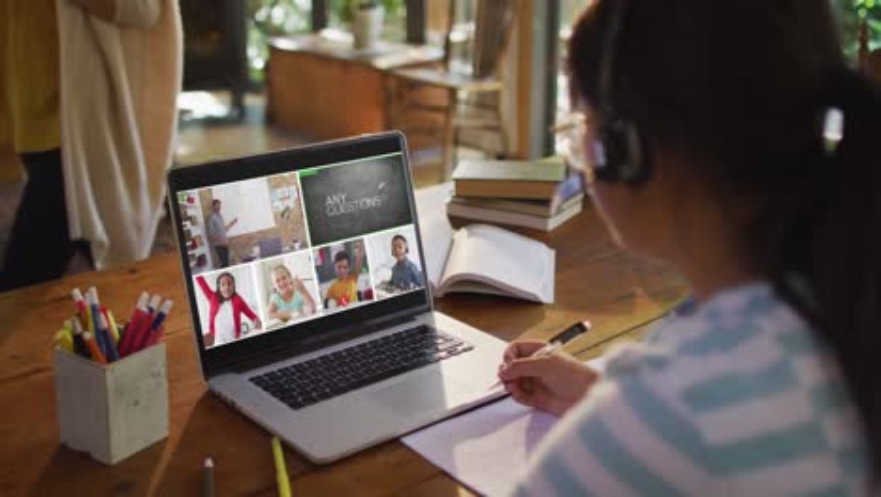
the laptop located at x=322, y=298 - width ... 0.38 meters.
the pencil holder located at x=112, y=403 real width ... 0.10 meters.
